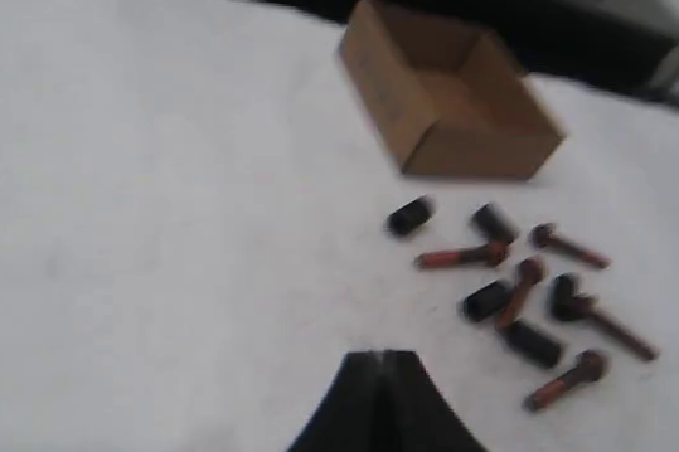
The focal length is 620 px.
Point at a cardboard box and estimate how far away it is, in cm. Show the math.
Location: (449, 102)
Edges: (383, 2), (499, 176)
Apparent size = sqrt((499 - 383)**2 + (176 - 2)**2) = 209 px
Physical size ~ 17.7 cm
Distance = focal length * physical size / apparent size = 620 * 17.7 / 209 = 52.5 cm
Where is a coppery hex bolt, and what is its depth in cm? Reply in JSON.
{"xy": [494, 253], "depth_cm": 43.0}
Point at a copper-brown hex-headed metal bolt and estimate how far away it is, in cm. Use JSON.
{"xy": [544, 238], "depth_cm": 47.9}
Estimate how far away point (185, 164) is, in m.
0.37
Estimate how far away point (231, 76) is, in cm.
45.3
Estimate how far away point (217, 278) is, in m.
0.32
